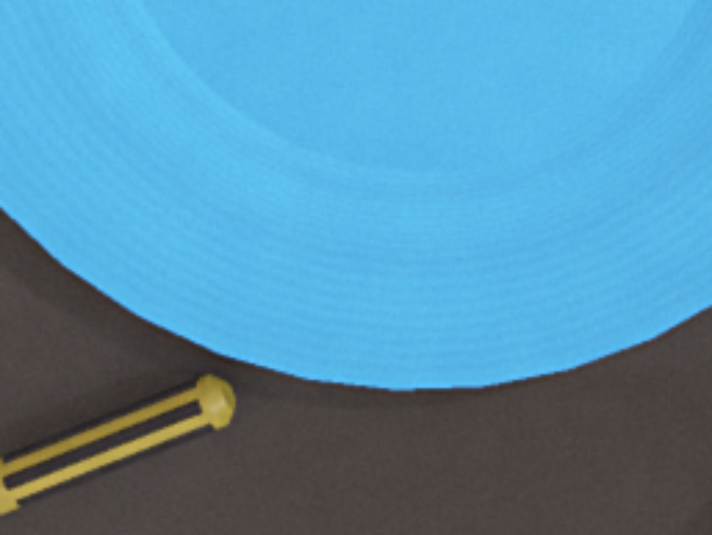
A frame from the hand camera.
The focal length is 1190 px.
How far is it from pixel column 167, row 45 over to the screwdriver at column 70, row 458 (centimetres)? Format: JSON
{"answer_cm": 10.3}

How far into the scene is the screwdriver at column 70, row 458, counting from the camera (centimetres)? Format: JSON
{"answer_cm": 30.1}

Give me the depth of pixel column 20, row 31. In centimetres, please. Format: JSON
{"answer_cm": 26.6}

Distance of pixel column 519, row 187 from camera < 60 cm? Format: JSON
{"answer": true}

Give the depth of pixel column 419, row 15 relative to the camera. In centimetres, please. Format: JSON
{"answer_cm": 26.5}

does pixel column 447, row 455 exceed 43 cm in distance from the camera
Format: JSON
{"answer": false}

